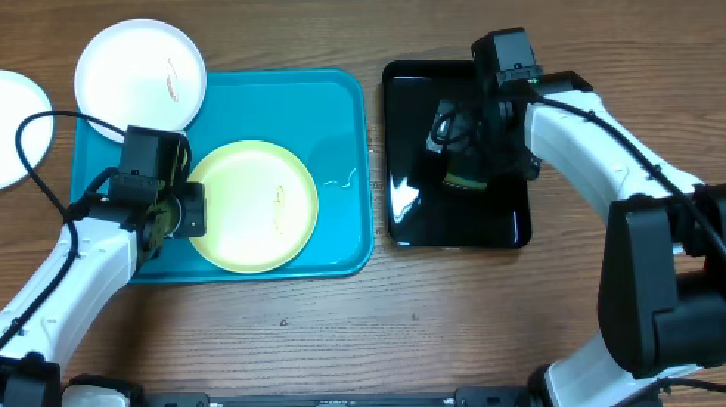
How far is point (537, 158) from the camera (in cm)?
84.2
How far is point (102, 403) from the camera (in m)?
0.64
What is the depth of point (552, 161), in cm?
61.2
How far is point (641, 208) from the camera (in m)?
0.46
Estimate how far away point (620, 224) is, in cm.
46.3
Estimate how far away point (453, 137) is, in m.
0.83
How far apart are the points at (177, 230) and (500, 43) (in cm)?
42.4
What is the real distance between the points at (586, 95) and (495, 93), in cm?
13.7
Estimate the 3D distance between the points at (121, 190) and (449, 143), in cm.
39.7
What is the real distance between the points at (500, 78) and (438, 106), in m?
0.15
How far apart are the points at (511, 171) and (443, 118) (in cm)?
10.5
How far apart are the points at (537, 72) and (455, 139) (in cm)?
14.5
